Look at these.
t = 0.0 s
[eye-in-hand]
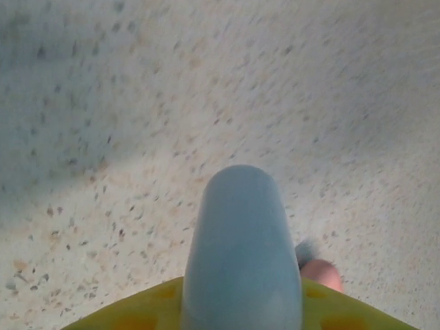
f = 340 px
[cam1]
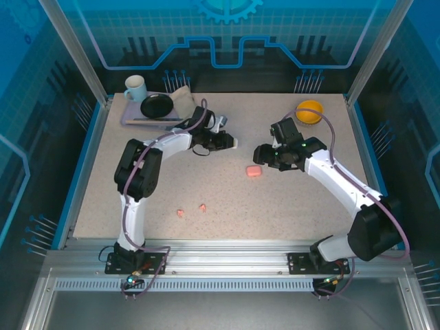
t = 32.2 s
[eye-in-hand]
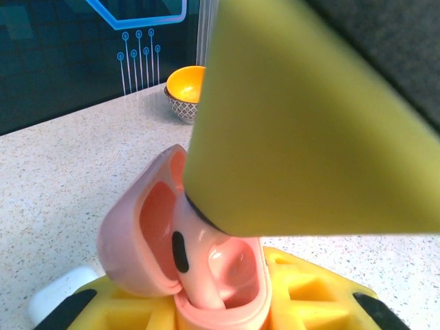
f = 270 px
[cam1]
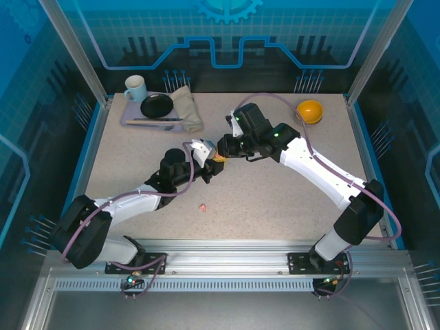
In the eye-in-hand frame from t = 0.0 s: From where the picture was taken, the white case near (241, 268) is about 59 mm away.
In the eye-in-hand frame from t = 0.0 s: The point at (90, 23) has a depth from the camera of 135 mm.
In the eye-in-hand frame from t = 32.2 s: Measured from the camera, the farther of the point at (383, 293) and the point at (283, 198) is the point at (383, 293).
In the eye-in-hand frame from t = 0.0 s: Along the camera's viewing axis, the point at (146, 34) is 150 mm out.
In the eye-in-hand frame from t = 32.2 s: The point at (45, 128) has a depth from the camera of 479 mm.
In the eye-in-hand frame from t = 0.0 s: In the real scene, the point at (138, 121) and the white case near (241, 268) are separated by 103 mm, point to point.
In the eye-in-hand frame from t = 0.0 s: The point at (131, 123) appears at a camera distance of 145 mm.
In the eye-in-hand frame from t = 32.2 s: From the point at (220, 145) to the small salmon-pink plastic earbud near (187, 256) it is 28 mm.
